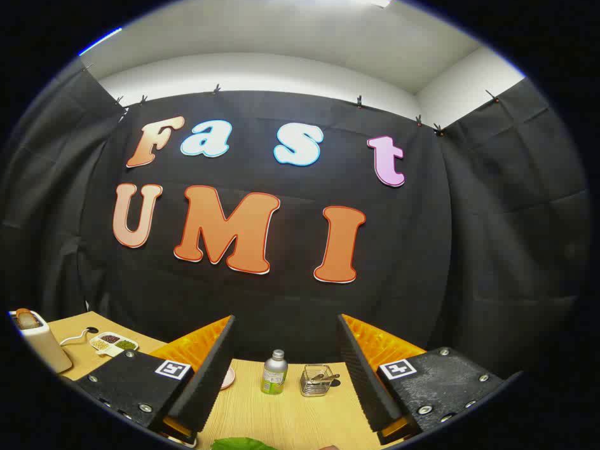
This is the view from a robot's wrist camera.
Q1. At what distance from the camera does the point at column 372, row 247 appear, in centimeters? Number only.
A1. 70.2

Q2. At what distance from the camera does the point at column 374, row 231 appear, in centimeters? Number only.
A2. 71.3

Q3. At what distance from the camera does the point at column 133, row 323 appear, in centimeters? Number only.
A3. 58.7

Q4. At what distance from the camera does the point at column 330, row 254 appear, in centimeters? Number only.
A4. 68.4

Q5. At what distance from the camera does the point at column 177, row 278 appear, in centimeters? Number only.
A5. 63.2

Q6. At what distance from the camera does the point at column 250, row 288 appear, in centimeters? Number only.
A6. 64.6

